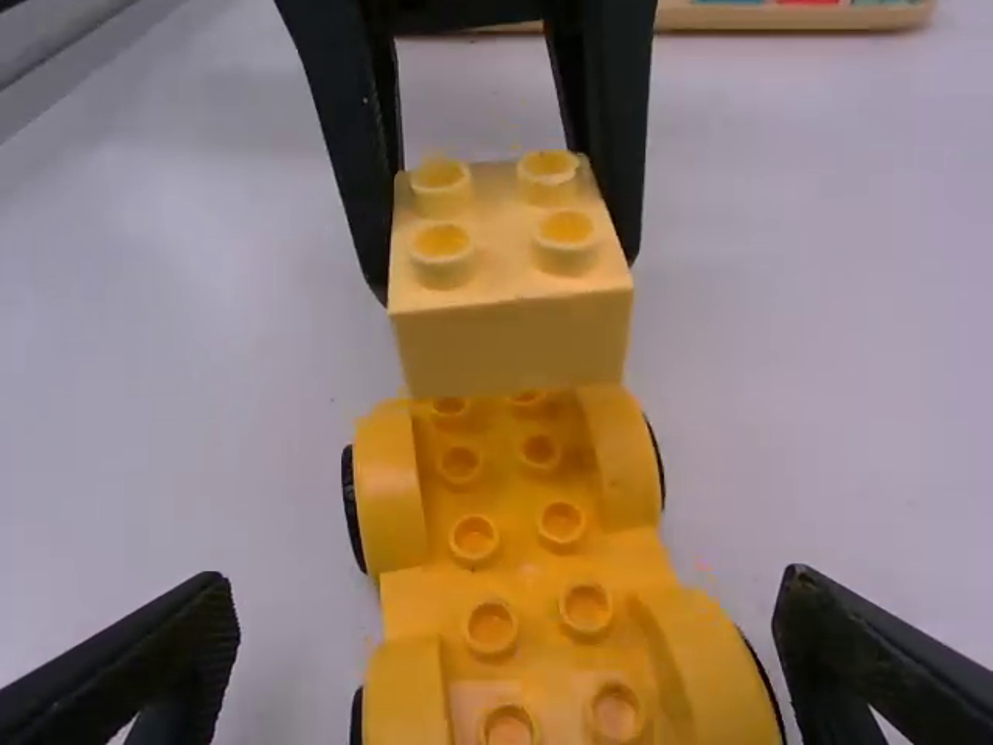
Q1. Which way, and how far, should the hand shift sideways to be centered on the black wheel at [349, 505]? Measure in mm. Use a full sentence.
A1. The arm's lateral step to align the jaws with the black wheel at [349, 505] is 28mm to the left.

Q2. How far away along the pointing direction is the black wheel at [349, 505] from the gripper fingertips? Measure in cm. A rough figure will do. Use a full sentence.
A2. The along-axis distance from the fingertips to the black wheel at [349, 505] works out to 2cm.

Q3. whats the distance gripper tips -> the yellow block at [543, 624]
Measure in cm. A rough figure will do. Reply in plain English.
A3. Straight-line range from the fingertips to the yellow block at [543, 624]: 1cm.

